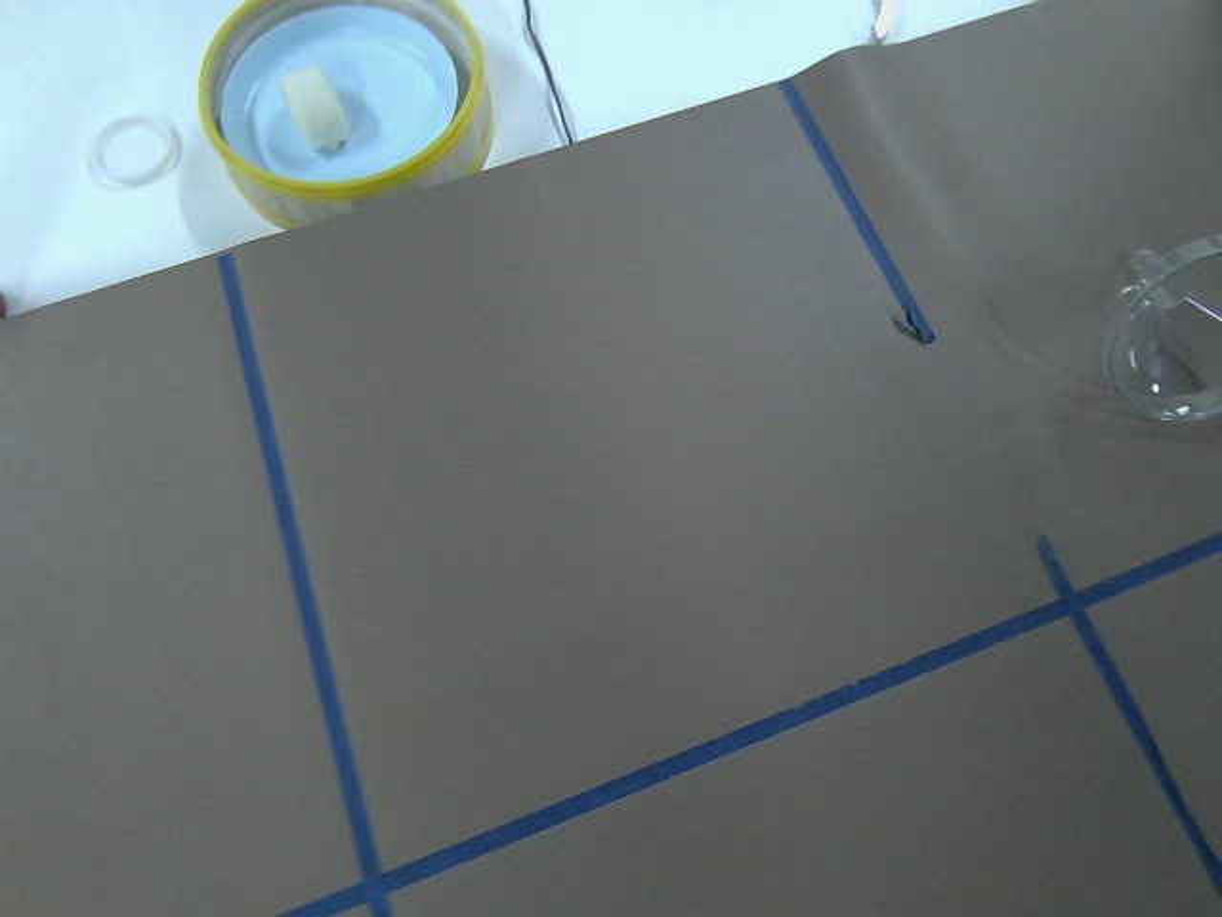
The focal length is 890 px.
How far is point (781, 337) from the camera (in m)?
0.547
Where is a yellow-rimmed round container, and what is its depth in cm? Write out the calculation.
Location: (291, 199)
Edge pixels: (201, 113), (491, 113)
Span in the image = 491 − 201 = 290 px
Actual span ≈ 18.4 cm
Distance from the camera = focal length × actual span / span in the image = 890 × 18.4 / 290 = 56.5 cm
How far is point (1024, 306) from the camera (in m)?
0.556
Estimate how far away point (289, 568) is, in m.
0.494
